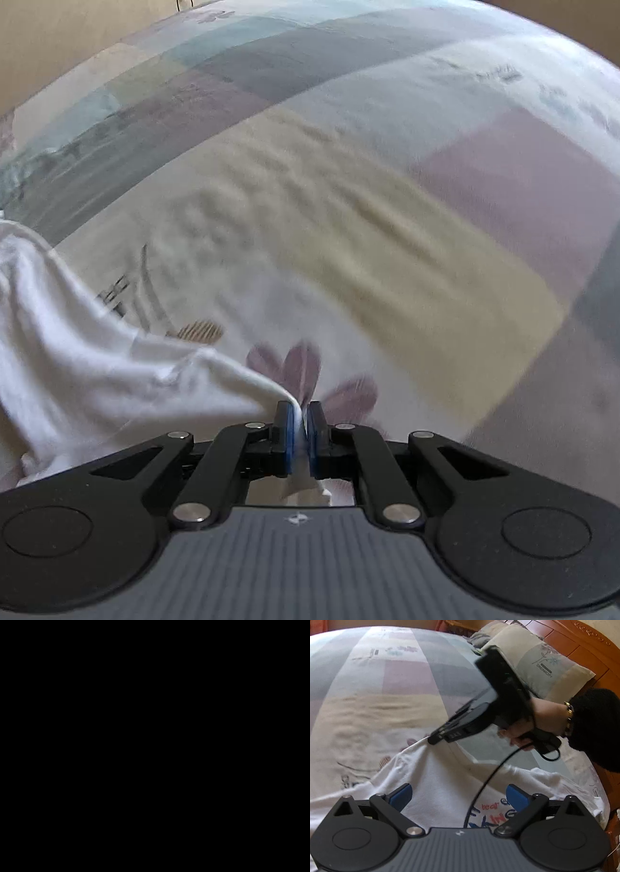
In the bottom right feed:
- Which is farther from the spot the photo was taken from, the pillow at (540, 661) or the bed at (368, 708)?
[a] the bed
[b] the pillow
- b
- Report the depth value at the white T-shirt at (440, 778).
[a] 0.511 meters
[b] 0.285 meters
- b
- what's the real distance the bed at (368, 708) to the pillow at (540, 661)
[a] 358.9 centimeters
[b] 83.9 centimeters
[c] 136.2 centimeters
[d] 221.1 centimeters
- b
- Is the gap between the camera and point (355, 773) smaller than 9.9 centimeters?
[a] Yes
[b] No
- b
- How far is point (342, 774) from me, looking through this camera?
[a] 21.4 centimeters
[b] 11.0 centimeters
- a
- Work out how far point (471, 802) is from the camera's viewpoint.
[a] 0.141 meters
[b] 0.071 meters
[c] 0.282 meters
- c
